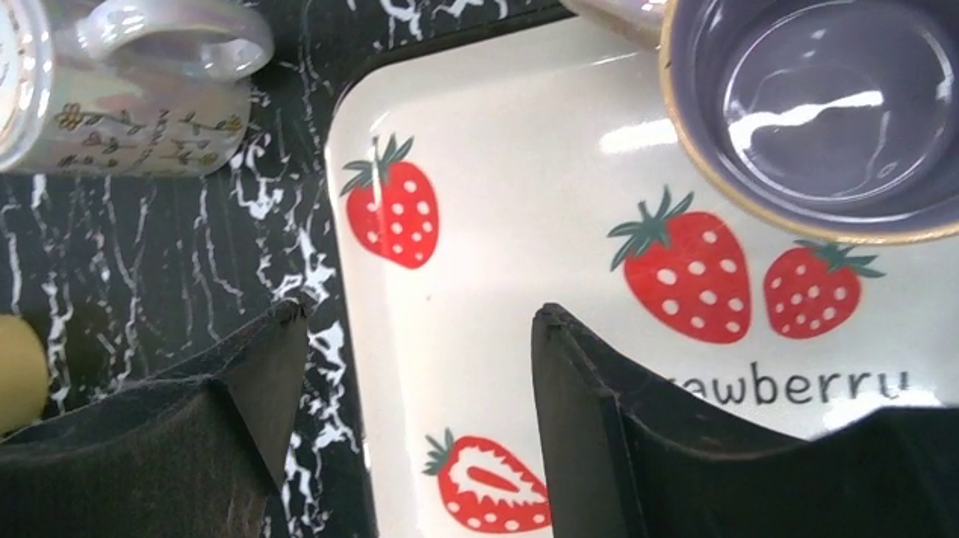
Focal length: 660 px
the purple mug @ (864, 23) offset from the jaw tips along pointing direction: 11.4 cm
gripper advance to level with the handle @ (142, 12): 15.3 cm
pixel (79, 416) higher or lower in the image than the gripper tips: lower
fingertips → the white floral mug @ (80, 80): 19.9 cm
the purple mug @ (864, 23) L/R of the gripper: right
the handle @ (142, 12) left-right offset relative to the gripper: left 11.1 cm
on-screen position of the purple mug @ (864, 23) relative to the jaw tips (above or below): above
